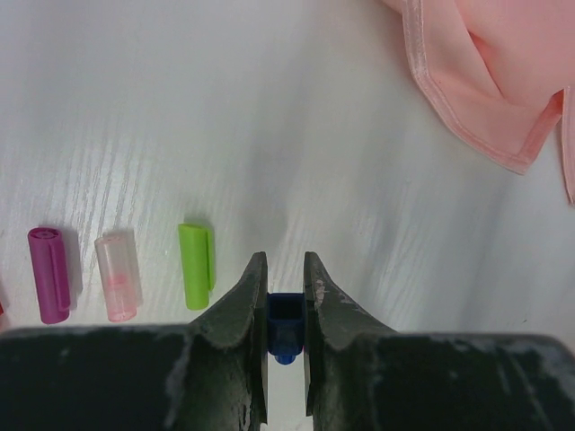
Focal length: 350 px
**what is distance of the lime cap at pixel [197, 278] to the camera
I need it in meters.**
0.164 meters

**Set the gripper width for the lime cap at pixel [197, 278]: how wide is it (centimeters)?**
1.4 centimeters

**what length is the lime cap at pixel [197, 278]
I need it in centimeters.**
4.2 centimeters

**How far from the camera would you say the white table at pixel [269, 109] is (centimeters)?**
16.1 centimeters

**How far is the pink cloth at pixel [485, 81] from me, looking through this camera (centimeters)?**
16.3 centimeters

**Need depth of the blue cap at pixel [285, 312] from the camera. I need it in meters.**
0.116 meters

